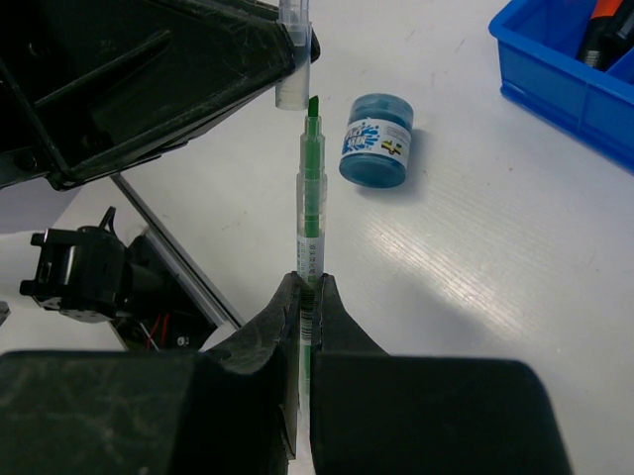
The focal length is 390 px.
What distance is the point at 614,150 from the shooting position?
0.999 ft

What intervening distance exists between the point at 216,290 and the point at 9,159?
13.65 inches

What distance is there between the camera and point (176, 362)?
0.109 ft

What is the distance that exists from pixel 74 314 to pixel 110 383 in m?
0.410

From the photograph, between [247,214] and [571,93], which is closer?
[571,93]

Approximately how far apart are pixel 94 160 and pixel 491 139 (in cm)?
34.1

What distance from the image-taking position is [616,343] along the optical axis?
0.899 ft

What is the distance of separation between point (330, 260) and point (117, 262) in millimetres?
216

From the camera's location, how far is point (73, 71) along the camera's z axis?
0.400 feet

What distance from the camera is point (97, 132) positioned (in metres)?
0.127

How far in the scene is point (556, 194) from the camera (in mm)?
324

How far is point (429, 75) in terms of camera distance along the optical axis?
0.419 m

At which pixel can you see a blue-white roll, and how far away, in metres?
[376,139], 0.348 metres

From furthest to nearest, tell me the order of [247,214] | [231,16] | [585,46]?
[247,214] > [585,46] > [231,16]

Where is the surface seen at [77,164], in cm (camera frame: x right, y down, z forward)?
(-7.9, -2.2, 12.3)

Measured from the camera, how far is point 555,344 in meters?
0.290

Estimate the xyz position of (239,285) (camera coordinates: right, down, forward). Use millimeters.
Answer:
(-98, 57, 440)
